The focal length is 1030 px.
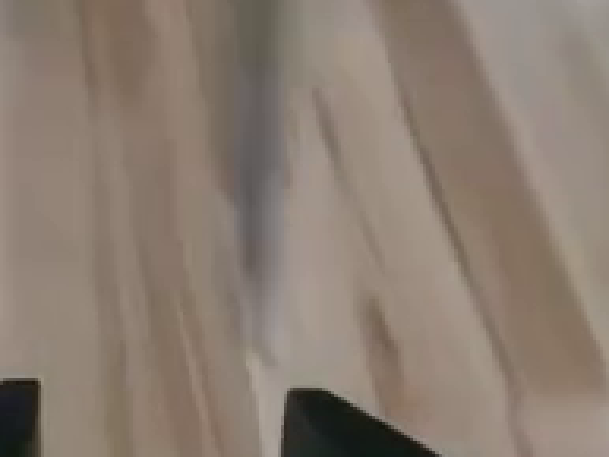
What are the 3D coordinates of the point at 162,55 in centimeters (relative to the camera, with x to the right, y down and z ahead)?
(-6.5, -7.9, 46.5)

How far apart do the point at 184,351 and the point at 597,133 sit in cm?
21.6

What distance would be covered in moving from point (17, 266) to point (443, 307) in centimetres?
16.4

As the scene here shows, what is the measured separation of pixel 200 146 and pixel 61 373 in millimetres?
123

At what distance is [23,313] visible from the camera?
1.219 ft

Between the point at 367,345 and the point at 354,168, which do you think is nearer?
the point at 367,345

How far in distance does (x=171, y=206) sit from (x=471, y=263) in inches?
4.73

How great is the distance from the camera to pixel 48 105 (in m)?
0.435

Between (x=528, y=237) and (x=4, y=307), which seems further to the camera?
(x=528, y=237)

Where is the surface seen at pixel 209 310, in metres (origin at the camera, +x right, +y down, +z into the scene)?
(-0.037, 0.031, 0.388)

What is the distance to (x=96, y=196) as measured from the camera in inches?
16.13

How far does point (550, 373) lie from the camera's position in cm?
40.0

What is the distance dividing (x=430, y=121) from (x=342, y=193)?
0.199 feet

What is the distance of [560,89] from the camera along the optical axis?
494 mm

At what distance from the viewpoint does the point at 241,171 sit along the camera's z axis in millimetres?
431

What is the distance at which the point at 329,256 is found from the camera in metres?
0.414

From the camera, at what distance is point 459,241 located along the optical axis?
430 mm

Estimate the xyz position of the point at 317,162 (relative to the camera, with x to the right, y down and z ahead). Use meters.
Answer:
(0.003, -0.028, 0.442)

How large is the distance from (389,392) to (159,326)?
3.41 inches

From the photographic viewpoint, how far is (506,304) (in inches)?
16.37
